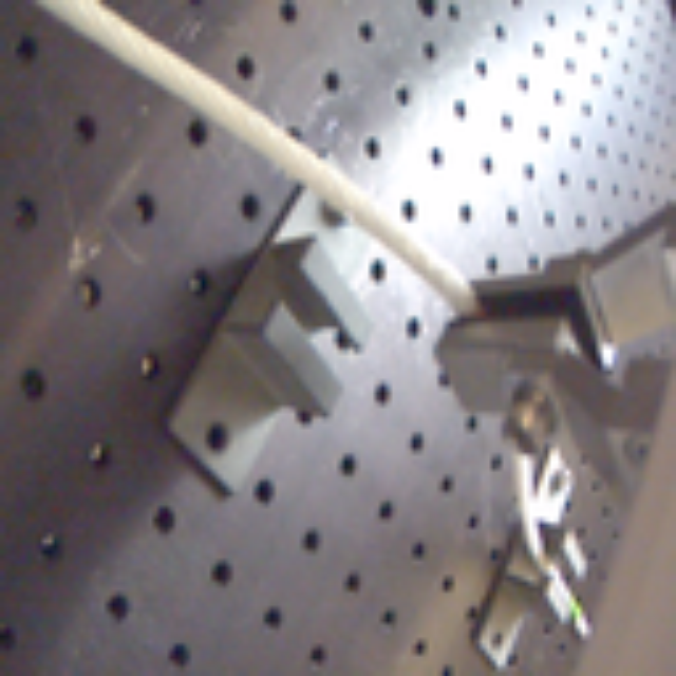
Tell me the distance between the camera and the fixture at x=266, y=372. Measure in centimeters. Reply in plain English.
The scene depth at the fixture at x=266, y=372 is 16 cm.
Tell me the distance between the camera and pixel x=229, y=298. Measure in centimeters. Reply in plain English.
The scene depth at pixel x=229, y=298 is 17 cm.
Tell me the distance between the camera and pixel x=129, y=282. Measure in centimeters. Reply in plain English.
The scene depth at pixel x=129, y=282 is 15 cm.
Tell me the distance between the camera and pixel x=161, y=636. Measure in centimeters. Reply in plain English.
The scene depth at pixel x=161, y=636 is 15 cm.
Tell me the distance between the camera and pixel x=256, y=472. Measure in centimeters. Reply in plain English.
The scene depth at pixel x=256, y=472 is 17 cm.
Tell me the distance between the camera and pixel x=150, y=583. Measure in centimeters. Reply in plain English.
The scene depth at pixel x=150, y=583 is 15 cm.
